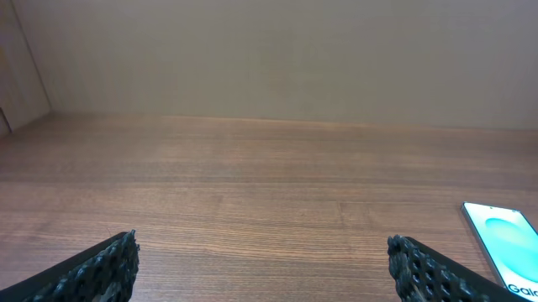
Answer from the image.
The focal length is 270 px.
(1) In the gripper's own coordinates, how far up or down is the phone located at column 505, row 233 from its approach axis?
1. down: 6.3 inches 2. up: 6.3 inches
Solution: 1. down: 6.3 inches
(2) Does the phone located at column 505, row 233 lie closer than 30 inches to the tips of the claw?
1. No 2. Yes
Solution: 2. Yes
